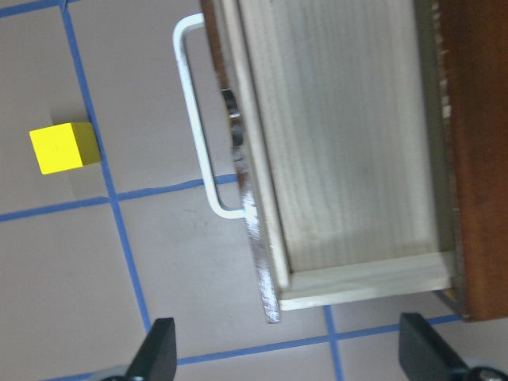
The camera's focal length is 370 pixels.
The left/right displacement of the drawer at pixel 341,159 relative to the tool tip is 2.5 inches to the right.
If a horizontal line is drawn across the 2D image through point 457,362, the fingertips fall above it.
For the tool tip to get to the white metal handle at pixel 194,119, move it 3.5 inches to the left, 4.4 inches up and 11.6 inches forward.
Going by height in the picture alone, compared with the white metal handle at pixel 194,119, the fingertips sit lower.
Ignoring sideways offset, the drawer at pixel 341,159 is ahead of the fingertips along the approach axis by 7.2 inches.
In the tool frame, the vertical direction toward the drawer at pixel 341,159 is up.
